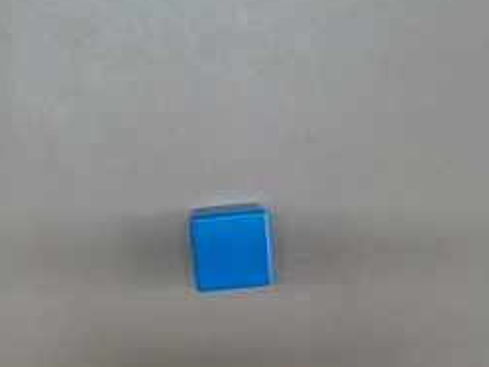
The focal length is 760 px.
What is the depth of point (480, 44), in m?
0.506
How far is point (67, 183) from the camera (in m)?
0.530
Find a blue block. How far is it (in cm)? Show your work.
Location: (230, 238)
Endpoints: (227, 207), (235, 287)
Apparent size = sqrt((235 - 227)**2 + (287 - 207)**2) = 80 px
Actual size ~ 5.2 cm
Depth = focal length * actual size / apparent size = 760 * 5.2 / 80 = 49.4 cm
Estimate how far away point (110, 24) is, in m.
0.507
